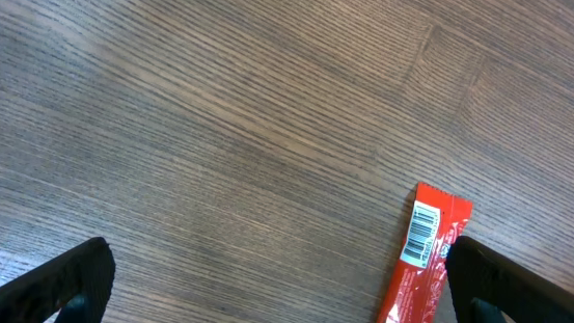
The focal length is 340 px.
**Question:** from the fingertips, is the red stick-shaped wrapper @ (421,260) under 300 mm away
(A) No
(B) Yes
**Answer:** (B)

